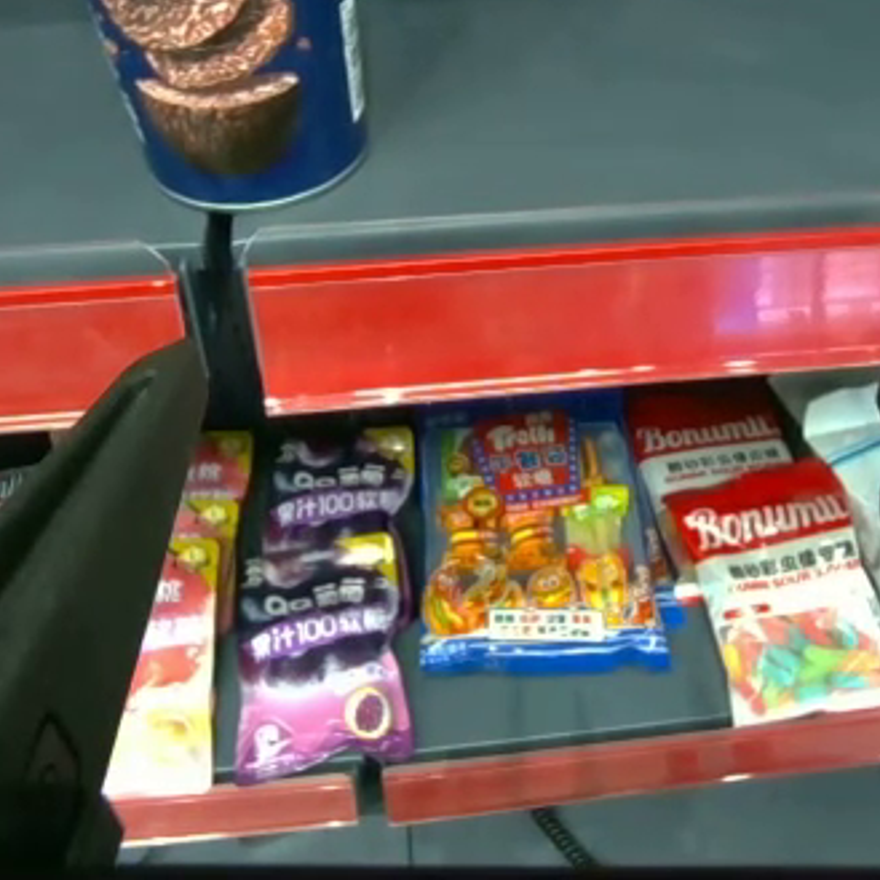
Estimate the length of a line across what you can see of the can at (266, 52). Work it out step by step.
True span ≈ 6.1 cm
Edges: (116, 68), (356, 43)
Apparent span = sqrt((356 - 116)^2 + (68 - 43)^2) = 241 px
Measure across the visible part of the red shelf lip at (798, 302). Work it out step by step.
True span ≈ 3.9 cm
Edges: (793, 232), (803, 368)
Apparent span = sqrt((803 - 793)^2 + (368 - 232)^2) = 136 px
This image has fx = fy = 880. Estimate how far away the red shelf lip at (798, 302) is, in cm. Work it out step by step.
Distance = focal length * true span / apparent span = 880 * 3.9 / 136 = 25.2 cm
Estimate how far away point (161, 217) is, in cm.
24.5
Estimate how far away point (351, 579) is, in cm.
61.5
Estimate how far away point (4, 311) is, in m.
0.232
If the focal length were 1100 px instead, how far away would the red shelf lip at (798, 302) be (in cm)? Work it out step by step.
Distance = focal length * true span / apparent span = 1100 * 3.9 / 136 = 31.5 cm
